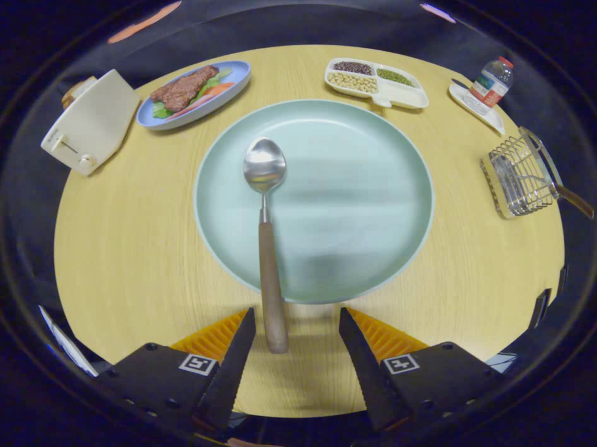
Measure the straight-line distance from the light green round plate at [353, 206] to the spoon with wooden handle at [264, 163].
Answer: 93 mm.
